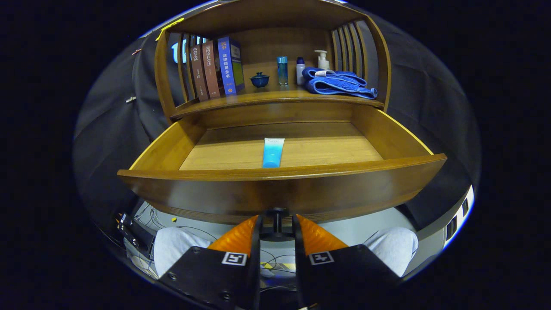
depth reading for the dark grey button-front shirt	Not found.
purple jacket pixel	Not in view.
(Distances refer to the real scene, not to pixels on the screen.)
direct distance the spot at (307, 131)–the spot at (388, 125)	20.9 centimetres.
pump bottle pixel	(322, 59)
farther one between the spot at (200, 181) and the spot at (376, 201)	The spot at (376, 201).
